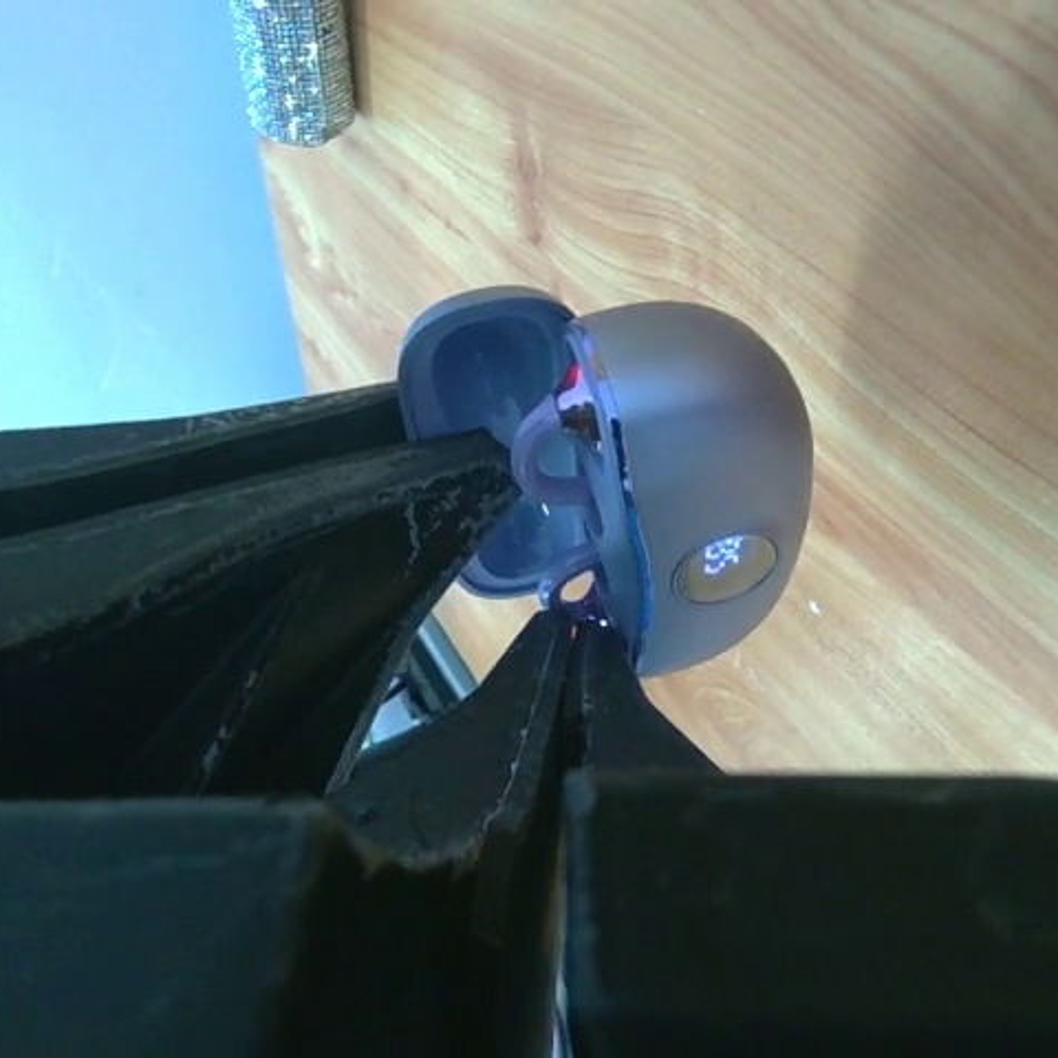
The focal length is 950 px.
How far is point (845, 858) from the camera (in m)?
0.032
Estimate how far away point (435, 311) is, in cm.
12.6
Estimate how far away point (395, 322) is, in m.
0.411
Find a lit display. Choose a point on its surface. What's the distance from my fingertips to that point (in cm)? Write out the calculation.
Where the fingertips would meet: at (572, 638), depth: about 14.9 cm
Lit display: at (721, 565), depth: about 12.9 cm
Forward = object depth - fingertip depth = 12.9 - 14.9 = -2.0 cm
Right of the fingertips: about 2.1 cm
Down from the fingertips: about -1.2 cm
Distance = sqrt(forward^2 + right^2 + down^2) = sqrt((-2.0)^2 + 2.1^2 + (-1.2)^2) = 3.1 cm
